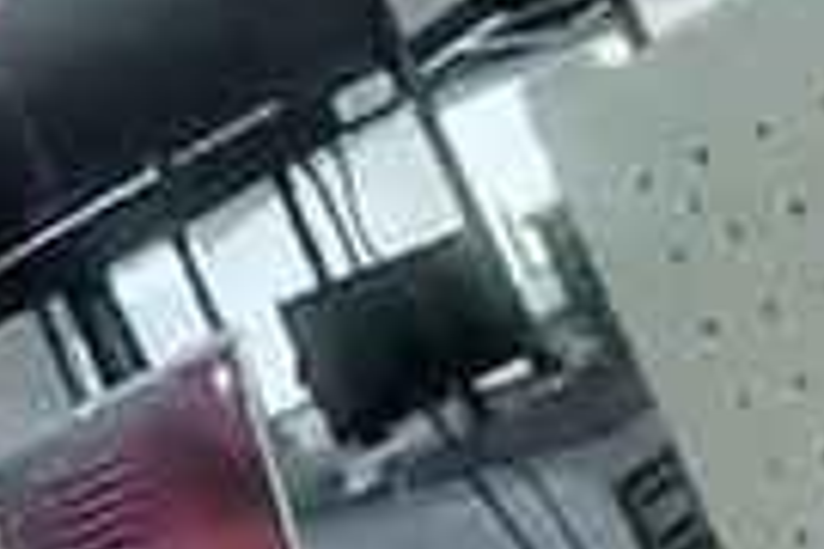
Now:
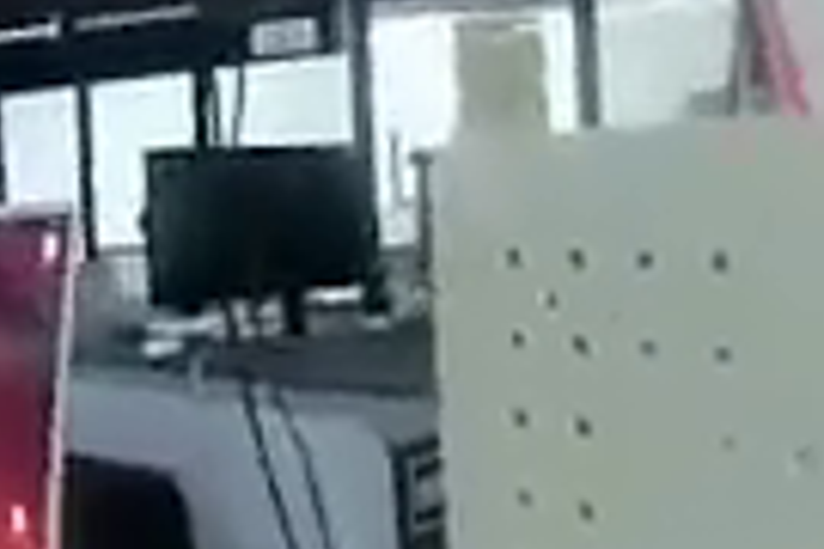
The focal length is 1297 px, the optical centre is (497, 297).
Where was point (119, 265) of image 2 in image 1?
[293, 426]
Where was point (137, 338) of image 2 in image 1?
[336, 482]
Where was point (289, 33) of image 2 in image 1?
[370, 92]
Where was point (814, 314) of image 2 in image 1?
out of view
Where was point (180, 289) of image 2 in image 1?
[359, 423]
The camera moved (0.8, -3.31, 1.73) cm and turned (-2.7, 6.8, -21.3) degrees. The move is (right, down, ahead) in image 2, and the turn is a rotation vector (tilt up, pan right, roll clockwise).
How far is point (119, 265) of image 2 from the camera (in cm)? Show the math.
Match in image 1: (293, 426)
Lens distortion: too large to triangulate
Depth ≈ 558.5 cm
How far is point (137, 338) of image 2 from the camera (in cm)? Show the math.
Match in image 1: (336, 482)
Lens distortion: too large to triangulate
Depth ≈ 319.1 cm
